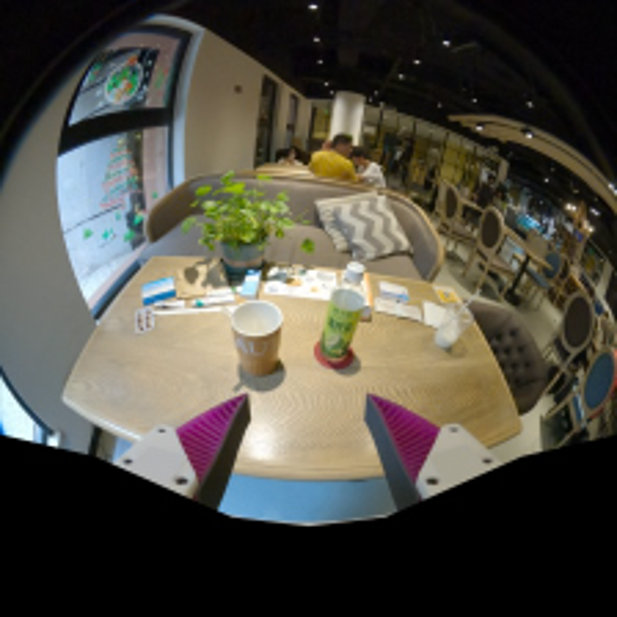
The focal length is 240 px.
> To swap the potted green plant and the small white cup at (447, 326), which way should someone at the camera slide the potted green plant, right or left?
right
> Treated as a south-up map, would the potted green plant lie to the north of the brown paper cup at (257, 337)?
no
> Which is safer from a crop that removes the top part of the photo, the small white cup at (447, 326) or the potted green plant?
the small white cup
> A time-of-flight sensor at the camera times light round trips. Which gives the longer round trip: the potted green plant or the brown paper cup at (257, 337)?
the potted green plant
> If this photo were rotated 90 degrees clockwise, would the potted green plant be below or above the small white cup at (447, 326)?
above
